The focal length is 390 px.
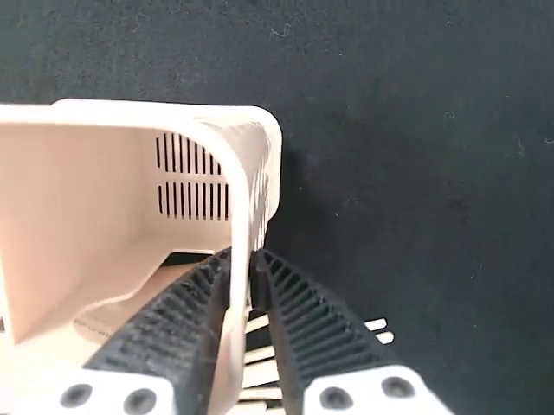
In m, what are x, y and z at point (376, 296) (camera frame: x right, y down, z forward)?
(0.062, 0.056, 0.238)

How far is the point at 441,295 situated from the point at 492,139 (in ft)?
0.330

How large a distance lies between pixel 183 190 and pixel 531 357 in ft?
0.745

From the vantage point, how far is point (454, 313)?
236mm

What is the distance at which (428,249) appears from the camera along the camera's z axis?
0.786 ft

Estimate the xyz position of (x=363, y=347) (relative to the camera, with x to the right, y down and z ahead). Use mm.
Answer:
(20, 33, 89)

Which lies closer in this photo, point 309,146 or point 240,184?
point 240,184

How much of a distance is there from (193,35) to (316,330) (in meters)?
0.222

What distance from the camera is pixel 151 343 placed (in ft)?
0.287

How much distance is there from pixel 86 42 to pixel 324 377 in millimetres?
257

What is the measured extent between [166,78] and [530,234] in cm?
24.6

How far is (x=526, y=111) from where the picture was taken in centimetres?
24.4

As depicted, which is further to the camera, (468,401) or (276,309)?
(468,401)

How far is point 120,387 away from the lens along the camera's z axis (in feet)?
0.244

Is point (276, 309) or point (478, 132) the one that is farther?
point (478, 132)

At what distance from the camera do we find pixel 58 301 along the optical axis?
0.509ft

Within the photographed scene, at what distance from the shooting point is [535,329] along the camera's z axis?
0.234 metres

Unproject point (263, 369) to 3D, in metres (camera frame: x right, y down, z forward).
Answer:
(-0.005, 0.099, 0.234)

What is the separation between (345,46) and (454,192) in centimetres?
11.4

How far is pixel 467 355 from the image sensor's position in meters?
0.234

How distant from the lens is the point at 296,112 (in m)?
0.249
